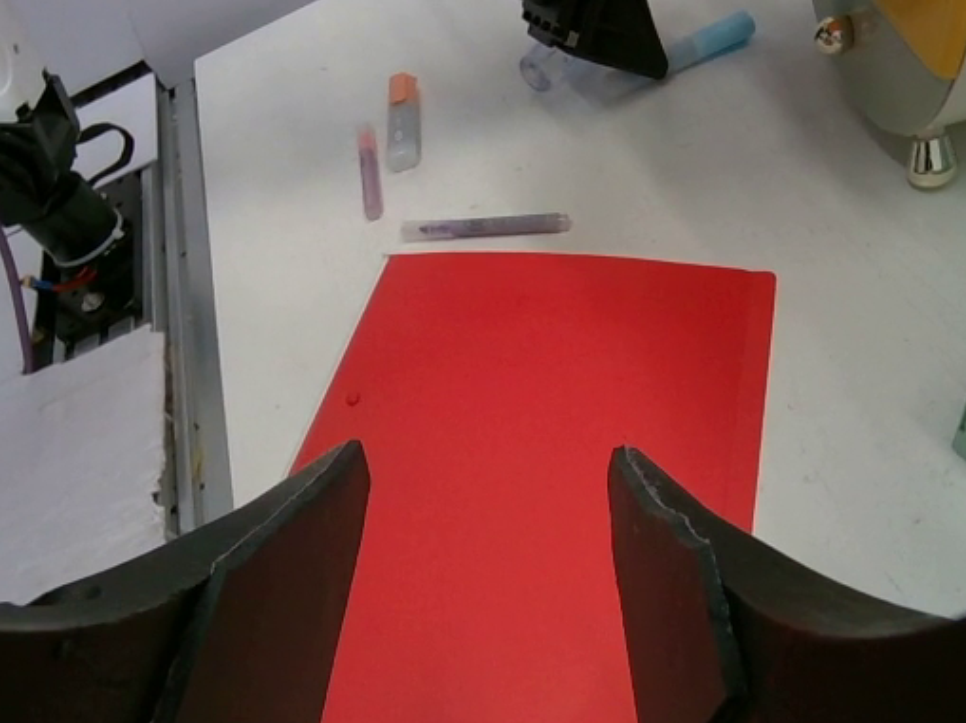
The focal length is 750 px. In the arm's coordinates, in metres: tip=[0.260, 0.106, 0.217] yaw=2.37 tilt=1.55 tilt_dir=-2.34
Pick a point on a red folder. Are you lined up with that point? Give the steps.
Red folder: at (492, 380)
Spot straight below the gripper: (626, 713)
Offset right in the picture ≈ -0.059 m
Offset up in the picture ≈ 0.177 m
Picture right, in the arm's axes = (cos(yaw), sin(yaw)) = (cos(2.37), sin(2.37)) = (-0.717, 0.697)
Picture up, in the arm's axes = (-sin(yaw), cos(yaw)) = (-0.697, -0.717)
Move = offset right × picture right + offset up × picture up = -0.059 × (-0.717, 0.697) + 0.177 × (-0.697, -0.717) = (-0.081, -0.168) m
Goal = tip + move = (0.260, 0.106) + (-0.081, -0.168) = (0.179, -0.062) m
Length of the move = √((-0.081)² + (-0.168)²) = 0.187 m
Lined up (within 0.02 m)? 0.187 ≥ 0.02, so no
